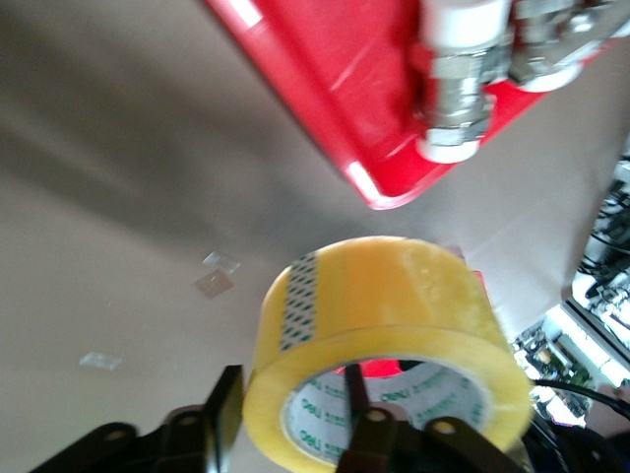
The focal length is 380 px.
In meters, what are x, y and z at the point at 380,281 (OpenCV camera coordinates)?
(0.021, 0.014, 0.131)

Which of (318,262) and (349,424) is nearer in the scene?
(349,424)

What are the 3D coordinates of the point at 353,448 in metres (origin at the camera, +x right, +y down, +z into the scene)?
(0.009, 0.053, 0.097)

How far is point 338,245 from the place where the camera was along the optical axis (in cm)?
15.3

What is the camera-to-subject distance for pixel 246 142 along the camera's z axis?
0.23 m

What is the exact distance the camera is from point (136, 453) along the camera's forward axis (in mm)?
107

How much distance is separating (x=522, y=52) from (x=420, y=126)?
0.235 ft

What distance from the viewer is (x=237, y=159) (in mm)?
230

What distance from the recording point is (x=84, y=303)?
0.26m

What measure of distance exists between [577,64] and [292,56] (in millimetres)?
174

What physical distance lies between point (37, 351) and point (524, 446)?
12.86 inches

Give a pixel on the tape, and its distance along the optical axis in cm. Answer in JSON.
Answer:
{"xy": [384, 286], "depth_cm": 12.9}

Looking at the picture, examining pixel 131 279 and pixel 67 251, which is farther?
pixel 131 279

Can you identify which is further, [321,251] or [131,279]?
[131,279]

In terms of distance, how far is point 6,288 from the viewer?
219 mm

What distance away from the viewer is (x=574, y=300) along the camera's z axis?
1.10m

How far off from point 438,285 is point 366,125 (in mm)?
157

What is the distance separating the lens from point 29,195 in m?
0.19
